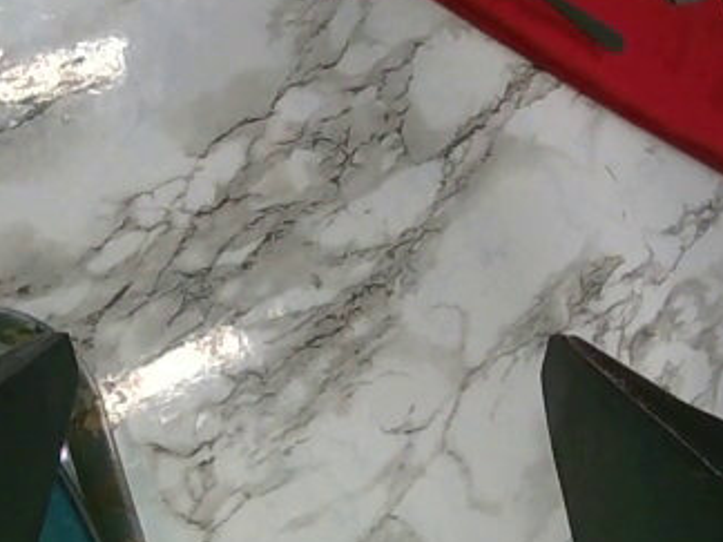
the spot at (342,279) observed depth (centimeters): 37
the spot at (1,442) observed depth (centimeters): 12
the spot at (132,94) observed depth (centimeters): 31
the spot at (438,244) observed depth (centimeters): 40
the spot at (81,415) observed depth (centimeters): 29
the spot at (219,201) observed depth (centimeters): 33
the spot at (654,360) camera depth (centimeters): 52
